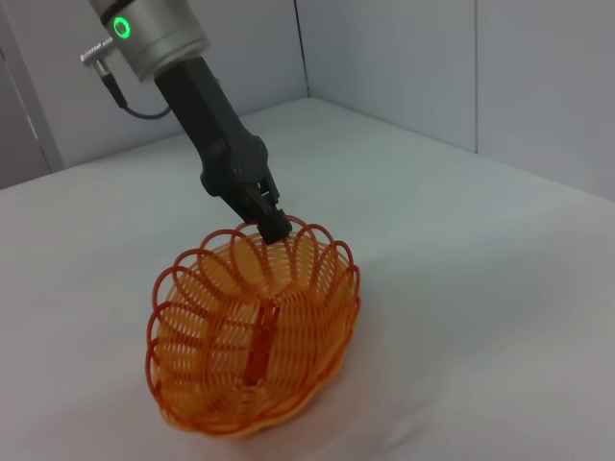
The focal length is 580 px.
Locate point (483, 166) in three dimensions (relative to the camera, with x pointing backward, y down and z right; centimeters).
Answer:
(-61.8, -6.9, 18.0)

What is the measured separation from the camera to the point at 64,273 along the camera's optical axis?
55.5cm

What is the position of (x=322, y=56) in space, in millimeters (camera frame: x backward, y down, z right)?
(-878, -265, 13)

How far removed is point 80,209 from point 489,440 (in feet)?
1.78

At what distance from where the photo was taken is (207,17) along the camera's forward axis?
837mm

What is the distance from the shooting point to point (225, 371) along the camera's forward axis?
0.38 m

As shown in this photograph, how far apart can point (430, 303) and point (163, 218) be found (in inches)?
12.97

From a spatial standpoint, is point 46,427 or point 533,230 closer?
point 46,427

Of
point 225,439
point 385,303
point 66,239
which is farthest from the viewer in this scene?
point 66,239

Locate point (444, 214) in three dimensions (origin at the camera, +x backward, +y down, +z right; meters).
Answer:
(-0.539, -0.016, 0.121)

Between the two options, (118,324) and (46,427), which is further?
(118,324)

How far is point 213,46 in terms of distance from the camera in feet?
2.82

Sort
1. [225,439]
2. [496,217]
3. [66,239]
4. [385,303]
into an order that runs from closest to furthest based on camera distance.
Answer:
[225,439] < [385,303] < [496,217] < [66,239]

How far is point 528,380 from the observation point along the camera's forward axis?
345 mm

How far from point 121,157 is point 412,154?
0.42m

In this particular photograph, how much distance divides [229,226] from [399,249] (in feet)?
0.60

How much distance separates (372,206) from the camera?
57.6cm

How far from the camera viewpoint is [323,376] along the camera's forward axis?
14.20 inches

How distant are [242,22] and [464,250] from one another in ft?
1.82

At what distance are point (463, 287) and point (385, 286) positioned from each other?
58 millimetres

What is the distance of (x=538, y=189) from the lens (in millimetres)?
552

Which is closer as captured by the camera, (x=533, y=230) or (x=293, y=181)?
(x=533, y=230)

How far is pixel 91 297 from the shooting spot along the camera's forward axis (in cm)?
50.8
